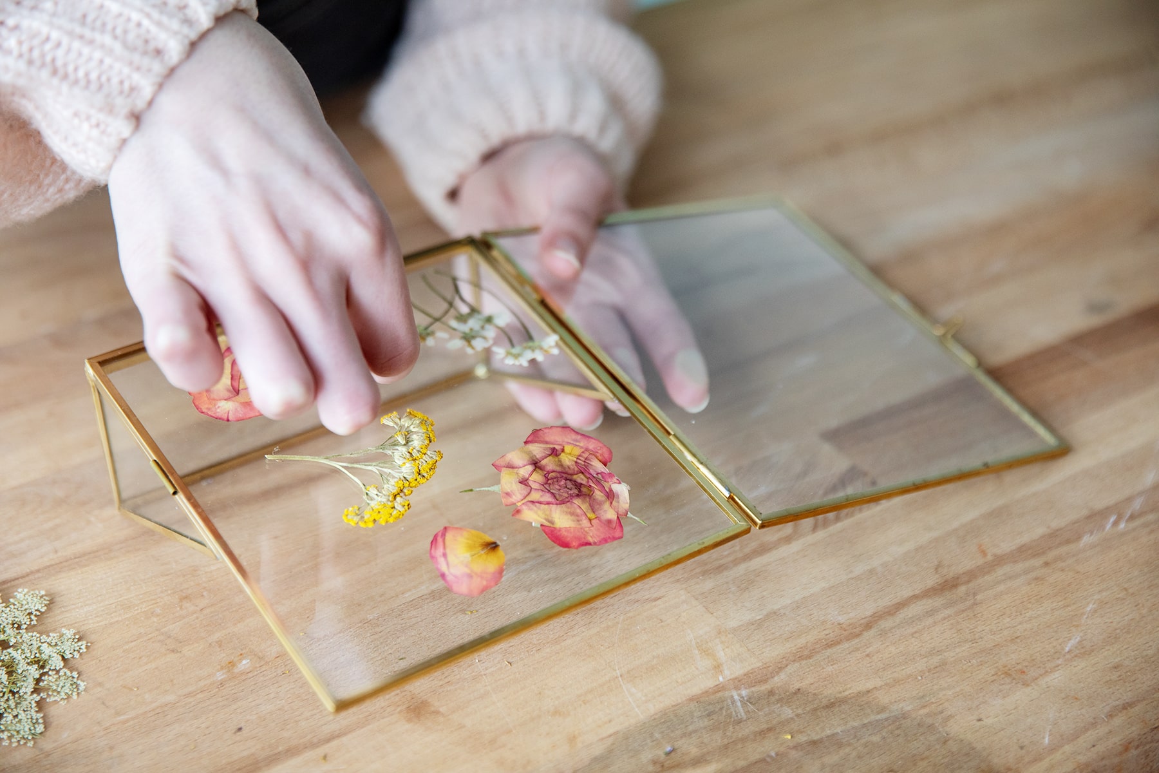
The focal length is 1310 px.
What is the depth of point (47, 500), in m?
0.408
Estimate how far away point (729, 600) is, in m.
0.401
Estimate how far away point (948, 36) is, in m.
0.724
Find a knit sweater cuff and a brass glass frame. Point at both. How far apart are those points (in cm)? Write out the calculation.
Knit sweater cuff: pixel (515, 96), depth: about 54.9 cm
Brass glass frame: pixel (211, 464), depth: about 38.3 cm
Gap across the image: about 16.5 cm
Depth gap = 54.9 - 38.3 = 16.6 cm
Straight-line distance = sqrt(gap across the image^2 + depth gap^2) = sqrt(16.5^2 + 16.6^2) = 23.4 cm
